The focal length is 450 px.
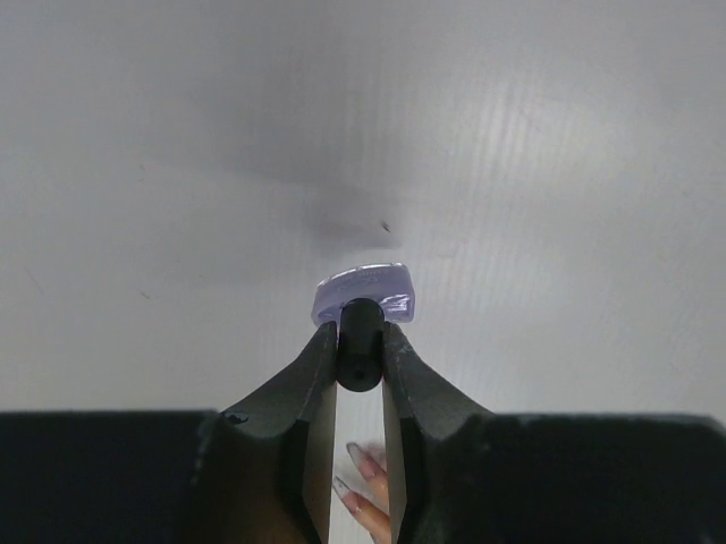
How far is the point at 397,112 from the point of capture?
18.5 centimetres

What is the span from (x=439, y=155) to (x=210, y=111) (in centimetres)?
9.9

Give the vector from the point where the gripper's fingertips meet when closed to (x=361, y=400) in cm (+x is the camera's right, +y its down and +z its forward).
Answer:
(-0.1, 5.4, 10.9)

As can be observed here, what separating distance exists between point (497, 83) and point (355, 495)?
24.4 cm

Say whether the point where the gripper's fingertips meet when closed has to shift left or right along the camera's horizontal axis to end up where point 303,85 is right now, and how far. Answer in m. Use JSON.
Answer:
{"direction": "left", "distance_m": 0.024}

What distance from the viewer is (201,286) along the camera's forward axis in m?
0.228

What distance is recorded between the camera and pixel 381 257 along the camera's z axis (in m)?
0.216

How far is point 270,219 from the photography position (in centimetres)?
20.9

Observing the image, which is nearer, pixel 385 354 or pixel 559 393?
pixel 385 354

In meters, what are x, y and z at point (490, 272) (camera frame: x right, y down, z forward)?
(0.061, -0.003, 0.217)

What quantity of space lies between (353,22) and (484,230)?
104 mm

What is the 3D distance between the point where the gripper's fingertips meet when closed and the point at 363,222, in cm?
7.3

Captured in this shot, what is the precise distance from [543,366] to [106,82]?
0.250 metres

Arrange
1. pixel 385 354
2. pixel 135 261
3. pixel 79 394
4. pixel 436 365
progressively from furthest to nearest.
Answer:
pixel 79 394, pixel 436 365, pixel 135 261, pixel 385 354

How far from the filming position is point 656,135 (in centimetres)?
18.4

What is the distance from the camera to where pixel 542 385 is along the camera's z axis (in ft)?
0.812

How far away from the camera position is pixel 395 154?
0.193 metres

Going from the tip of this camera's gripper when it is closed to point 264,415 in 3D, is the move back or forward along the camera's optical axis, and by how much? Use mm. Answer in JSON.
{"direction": "back", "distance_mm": 75}

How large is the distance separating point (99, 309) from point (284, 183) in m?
0.128

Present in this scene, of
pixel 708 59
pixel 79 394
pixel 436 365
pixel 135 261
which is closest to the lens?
pixel 708 59

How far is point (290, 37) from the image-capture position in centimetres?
17.4

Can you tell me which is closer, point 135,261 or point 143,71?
point 143,71

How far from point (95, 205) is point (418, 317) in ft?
0.545

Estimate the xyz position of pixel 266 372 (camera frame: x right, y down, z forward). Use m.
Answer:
(-0.056, 0.053, 0.252)

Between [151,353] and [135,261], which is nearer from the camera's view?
[135,261]

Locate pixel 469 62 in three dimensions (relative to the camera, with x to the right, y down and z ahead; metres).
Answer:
(0.041, -0.086, 0.175)

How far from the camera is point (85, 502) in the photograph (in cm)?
3.0
